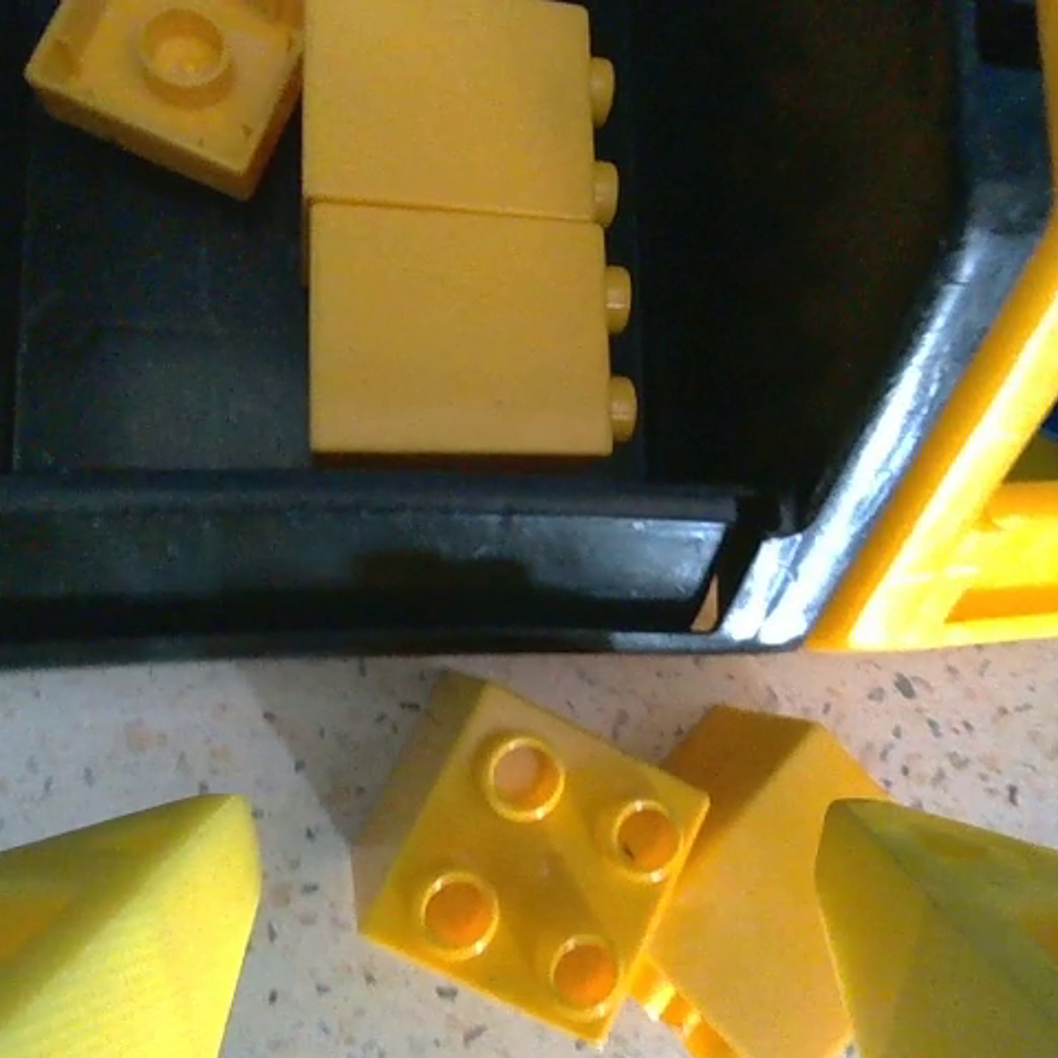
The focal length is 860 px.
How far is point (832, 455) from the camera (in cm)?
9.4
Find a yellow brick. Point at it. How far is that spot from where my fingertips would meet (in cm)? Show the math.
Where the fingertips would meet: pixel (536, 843), depth ≈ 9.3 cm
Yellow brick: pixel (521, 849), depth ≈ 9.7 cm
Ahead = object depth - fingertip depth = 9.7 - 9.3 = 0.4 cm
Right of the fingertips ≈ -0.2 cm
Down from the fingertips ≈ 0.2 cm
Straight-line distance = √(ahead² + right² + down²) = √(0.4² + (-0.2)² + 0.2²) = 0.5 cm
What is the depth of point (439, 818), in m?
0.096
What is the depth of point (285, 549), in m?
0.095
